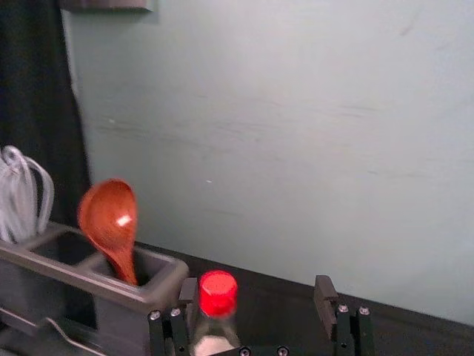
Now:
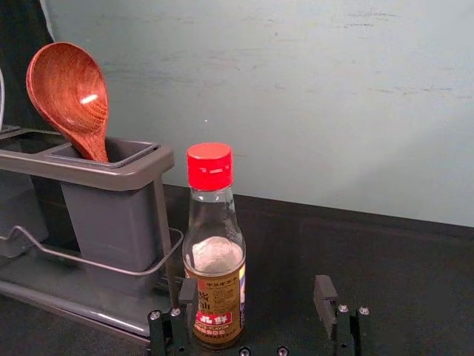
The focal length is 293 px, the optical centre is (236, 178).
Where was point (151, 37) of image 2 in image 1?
[166, 104]
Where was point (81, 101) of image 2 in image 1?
[117, 222]
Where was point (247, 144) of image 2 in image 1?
[246, 206]
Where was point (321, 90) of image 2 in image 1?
[315, 165]
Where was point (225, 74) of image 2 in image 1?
[230, 143]
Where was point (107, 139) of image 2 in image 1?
[133, 249]
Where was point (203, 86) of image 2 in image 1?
[209, 151]
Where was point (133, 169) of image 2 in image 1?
[157, 294]
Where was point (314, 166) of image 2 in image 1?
[306, 232]
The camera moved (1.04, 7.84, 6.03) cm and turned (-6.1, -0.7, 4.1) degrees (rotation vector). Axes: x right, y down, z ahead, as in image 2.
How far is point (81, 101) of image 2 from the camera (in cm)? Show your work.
In image 1: (117, 222)
Lens distortion: small
With the camera's turn undone = (117, 222) rotated by (6.1, 0.7, -4.1) degrees = (125, 198)
Disparity in y = 198 - 101 = 97 px
Pixels from centre = 198 - 178 = 20 px
Depth = (focal length · move down - pixels from centre · move ahead) / disparity = (293 · 7.84 - 20 · 6.03) / 97 = (2297.12 - 120.6) / 97 = 2176.52 / 97 = 22.4 cm
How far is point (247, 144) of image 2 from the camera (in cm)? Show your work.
In image 1: (246, 206)
Lens distortion: small
With the camera's turn undone = (246, 206) rotated by (6.1, 0.7, -4.1) degrees = (250, 174)
Disparity in y = 174 - 144 = 30 px
Pixels from centre = 174 - 178 = -4 px
Depth = (focal length · move down - pixels from centre · move ahead) / disparity = (293 · 7.84 - (-4) · 6.03) / 30 = (2297.12 - (-24.12)) / 30 = 2321.24 / 30 = 77.4 cm
